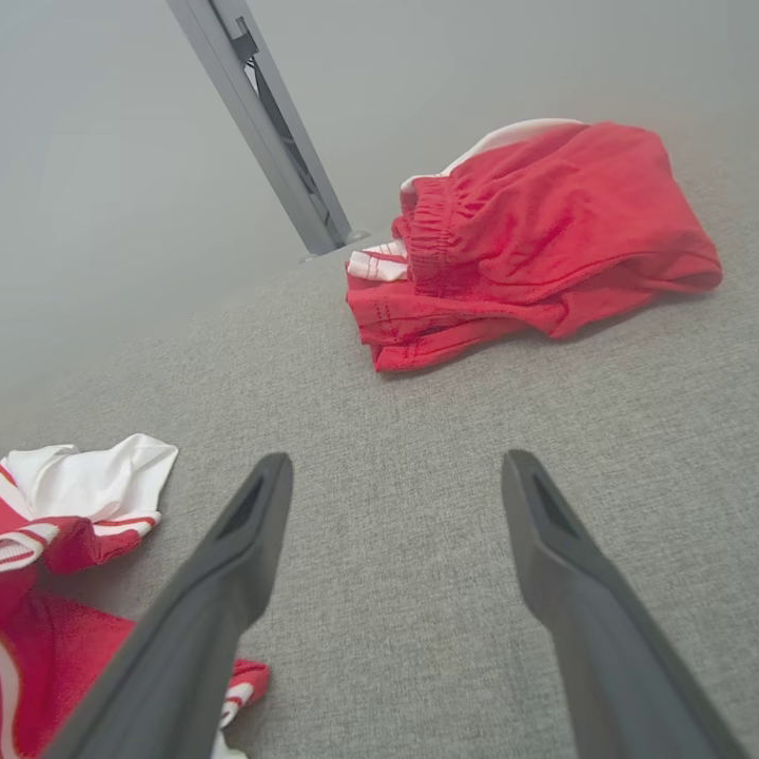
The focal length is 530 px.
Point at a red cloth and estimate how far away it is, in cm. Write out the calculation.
Position in the image: (551, 235)
Edge pixels: (348, 301), (680, 192)
Apparent span = sqrt((680 - 348)**2 + (301 - 192)**2) = 349 px
Real span ~ 15.1 cm
Depth = focal length * real span / apparent span = 530 * 15.1 / 349 = 22.9 cm
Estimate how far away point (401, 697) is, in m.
0.161
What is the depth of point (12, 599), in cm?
18.8
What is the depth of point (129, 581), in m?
0.231
